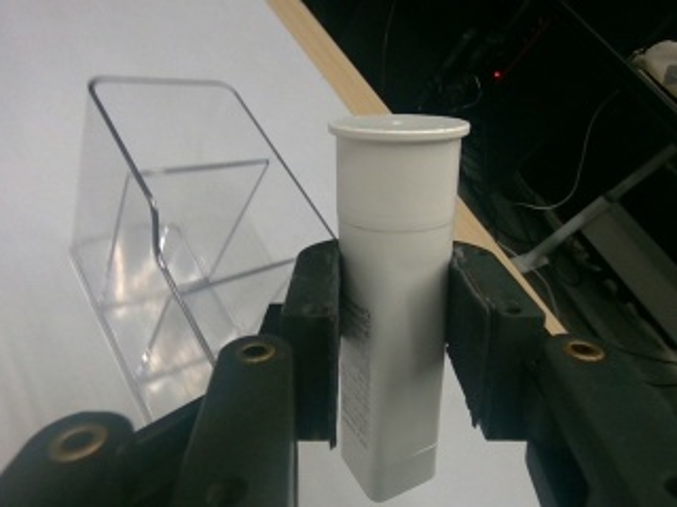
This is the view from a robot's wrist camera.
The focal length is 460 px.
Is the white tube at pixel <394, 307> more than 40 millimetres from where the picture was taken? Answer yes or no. yes
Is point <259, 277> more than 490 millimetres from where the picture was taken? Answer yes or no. no
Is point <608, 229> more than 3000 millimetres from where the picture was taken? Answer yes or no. no
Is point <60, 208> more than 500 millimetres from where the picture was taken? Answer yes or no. no
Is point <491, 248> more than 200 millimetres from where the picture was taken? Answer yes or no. yes
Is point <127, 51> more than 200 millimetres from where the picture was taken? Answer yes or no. yes
